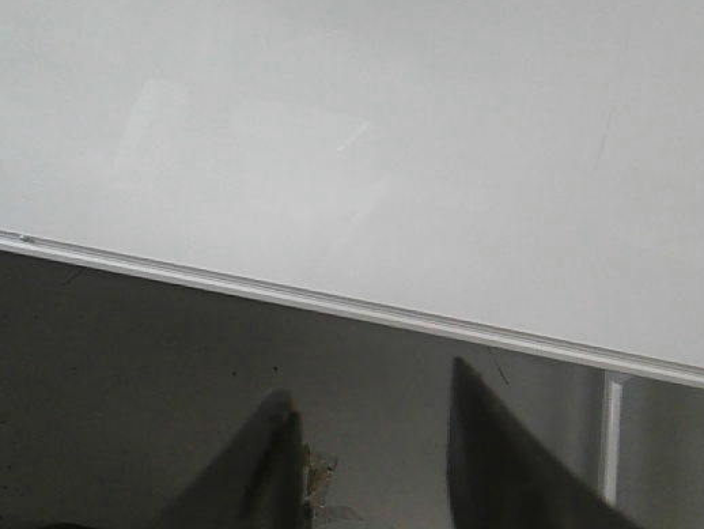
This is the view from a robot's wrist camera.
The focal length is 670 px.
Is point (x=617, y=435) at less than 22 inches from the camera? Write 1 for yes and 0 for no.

0

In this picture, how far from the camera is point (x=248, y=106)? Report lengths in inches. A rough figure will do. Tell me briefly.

Approximately 15 inches.

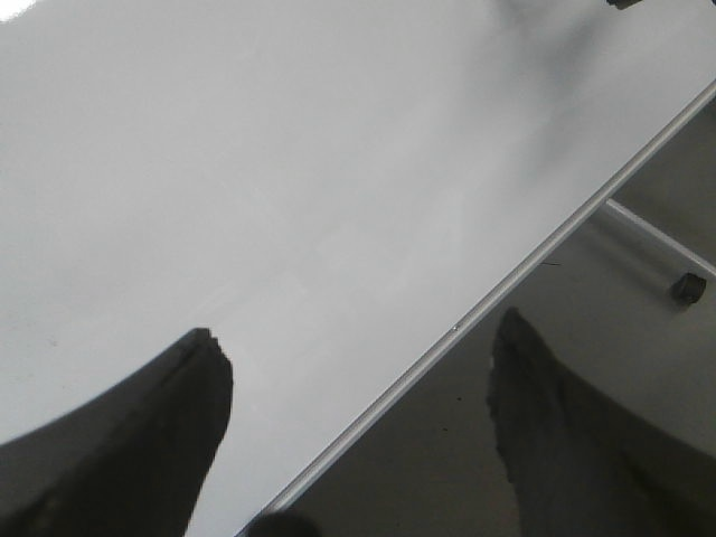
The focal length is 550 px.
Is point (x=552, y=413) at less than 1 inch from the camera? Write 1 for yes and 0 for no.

0

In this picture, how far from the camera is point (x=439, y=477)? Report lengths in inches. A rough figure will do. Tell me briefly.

Approximately 43 inches.

